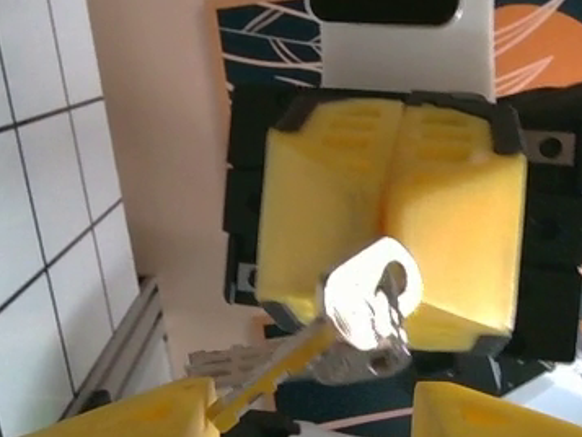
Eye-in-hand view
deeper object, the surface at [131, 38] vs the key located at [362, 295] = The surface at [131, 38]
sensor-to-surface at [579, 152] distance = 7 inches
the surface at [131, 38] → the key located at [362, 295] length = 24 inches
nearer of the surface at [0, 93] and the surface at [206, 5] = The surface at [0, 93]
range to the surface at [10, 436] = 15 inches
